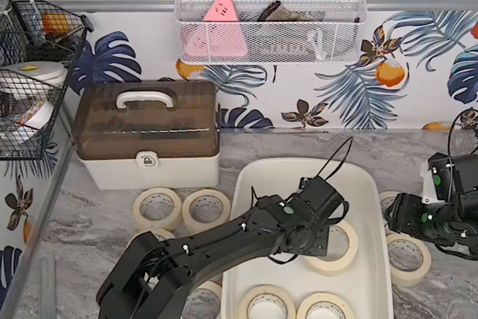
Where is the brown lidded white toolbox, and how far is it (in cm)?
(131, 135), 93.5 cm
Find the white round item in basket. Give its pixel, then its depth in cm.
(30, 82), 81.0 cm
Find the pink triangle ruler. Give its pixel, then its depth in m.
(219, 36), 0.888 m
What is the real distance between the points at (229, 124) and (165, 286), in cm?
81.9
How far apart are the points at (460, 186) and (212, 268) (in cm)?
35.2
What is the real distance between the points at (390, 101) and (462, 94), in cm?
18.9
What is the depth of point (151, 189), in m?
1.062
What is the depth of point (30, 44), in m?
0.995
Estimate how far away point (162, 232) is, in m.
0.991
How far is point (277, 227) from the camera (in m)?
0.623
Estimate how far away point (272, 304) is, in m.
0.903
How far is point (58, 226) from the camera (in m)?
1.038
